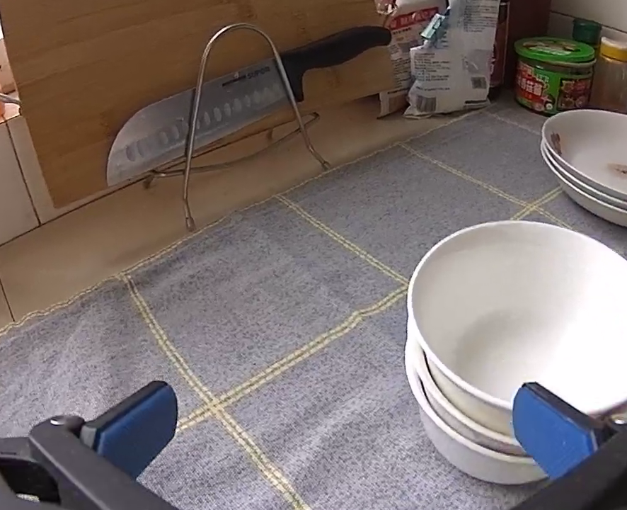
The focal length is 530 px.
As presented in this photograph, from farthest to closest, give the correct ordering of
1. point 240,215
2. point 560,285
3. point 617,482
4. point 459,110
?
1. point 459,110
2. point 240,215
3. point 560,285
4. point 617,482

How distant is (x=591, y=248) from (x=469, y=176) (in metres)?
0.249

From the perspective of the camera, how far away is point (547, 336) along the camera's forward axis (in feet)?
0.793

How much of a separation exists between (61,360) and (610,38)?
683mm

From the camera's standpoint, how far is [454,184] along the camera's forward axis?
0.453 metres

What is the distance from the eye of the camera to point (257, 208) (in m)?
0.438

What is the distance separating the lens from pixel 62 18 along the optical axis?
33.8cm

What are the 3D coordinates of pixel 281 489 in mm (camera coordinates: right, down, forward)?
(-17, 112, 235)

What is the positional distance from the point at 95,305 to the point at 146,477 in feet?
0.482

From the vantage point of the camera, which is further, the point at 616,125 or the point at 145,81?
the point at 616,125

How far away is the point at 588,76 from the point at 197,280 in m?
0.505

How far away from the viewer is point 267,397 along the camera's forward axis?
28.4cm

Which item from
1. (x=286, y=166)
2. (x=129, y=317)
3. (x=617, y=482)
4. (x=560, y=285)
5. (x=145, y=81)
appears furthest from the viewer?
(x=286, y=166)

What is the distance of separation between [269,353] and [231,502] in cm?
9.9

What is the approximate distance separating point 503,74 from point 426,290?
49.2 cm

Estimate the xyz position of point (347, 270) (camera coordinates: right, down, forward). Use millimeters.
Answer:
(24, 11, 367)

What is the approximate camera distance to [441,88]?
557 mm

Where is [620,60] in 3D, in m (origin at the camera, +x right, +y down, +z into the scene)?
(0.373, -0.242, 0.537)

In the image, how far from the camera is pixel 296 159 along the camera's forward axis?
50.7cm

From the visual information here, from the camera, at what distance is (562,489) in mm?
68

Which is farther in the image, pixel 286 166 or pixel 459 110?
pixel 459 110

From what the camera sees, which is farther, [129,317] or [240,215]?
[240,215]

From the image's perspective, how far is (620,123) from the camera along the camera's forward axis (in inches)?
18.09
